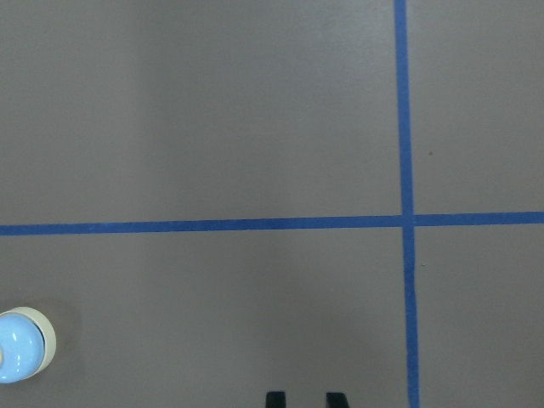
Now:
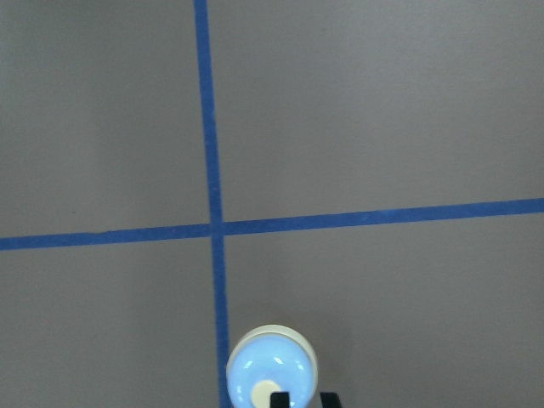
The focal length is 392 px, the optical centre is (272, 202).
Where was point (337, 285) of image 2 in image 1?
[156, 281]
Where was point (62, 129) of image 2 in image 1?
out of view
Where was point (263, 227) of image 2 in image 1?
[95, 229]
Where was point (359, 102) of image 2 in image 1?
[178, 122]
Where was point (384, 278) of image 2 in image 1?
[195, 276]
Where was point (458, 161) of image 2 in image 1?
[259, 176]
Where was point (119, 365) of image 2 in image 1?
out of view
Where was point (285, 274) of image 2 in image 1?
[112, 270]
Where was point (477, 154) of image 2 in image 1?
[275, 171]
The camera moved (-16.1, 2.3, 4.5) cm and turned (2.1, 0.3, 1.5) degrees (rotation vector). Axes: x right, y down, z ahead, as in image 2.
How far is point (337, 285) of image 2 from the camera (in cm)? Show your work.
In image 1: (156, 281)
Lens distortion: small
With the camera's turn undone = (156, 281) rotated by (-2.1, -0.3, -1.5) degrees = (155, 299)
Shift in x = 155 - 337 = -182 px
Pixels from centre = 155 - 272 = -117 px
Depth = (focal length * move right - pixels from centre * move ahead) / shift = (392 * (-16.1) - (-117) * 4.5) / (-182) = (-6311.2 - (-526.5)) / (-182) = -5784.7 / (-182) = 31.8 cm
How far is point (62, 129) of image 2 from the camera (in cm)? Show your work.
In image 1: out of view, so can't triangulate
Depth: about 33.9 cm
